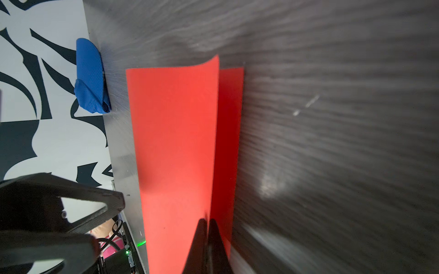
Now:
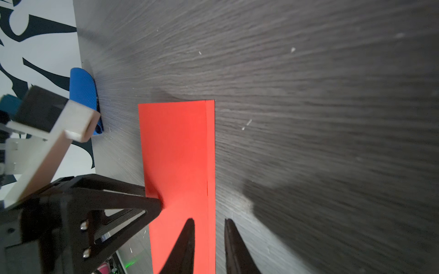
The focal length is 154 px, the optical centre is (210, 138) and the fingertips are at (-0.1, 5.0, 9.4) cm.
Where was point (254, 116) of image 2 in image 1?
[325, 88]
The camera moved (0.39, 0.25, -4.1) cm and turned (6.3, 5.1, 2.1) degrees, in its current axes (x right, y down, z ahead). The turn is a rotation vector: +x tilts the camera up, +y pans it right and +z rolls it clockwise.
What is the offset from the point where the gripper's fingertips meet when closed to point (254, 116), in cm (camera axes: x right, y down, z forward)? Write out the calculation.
In image 1: (325, 88)
Lens distortion: small
Corrected for the turn = (325, 88) rotated by (-6.3, -5.1, -2.1) degrees = (301, 105)
Disparity in x = 301 - 254 = 47 px
Pixels from centre = 301 - 210 = 91 px
Depth = (focal length * move right - pixels from centre * move ahead) / disparity = (154 * 0.39 - 91 * (-4.1)) / 47 = (60.06 - (-373.1)) / 47 = 433.16 / 47 = 9.2 cm
Right of the camera = (x - centre x) * depth / focal length = (254 - 210) * 9.2 / 154 = 2.6 cm
Down from the camera = (y - centre y) * depth / focal length = (116 - 138) * 9.2 / 154 = -1.3 cm
From the fingertips = (right, down, depth) - fingertips = (2.6, -1.3, 9.2) - (-0.1, 5.0, 9.4) = (2.7, -6.3, -0.2) cm
Between the fingers? no
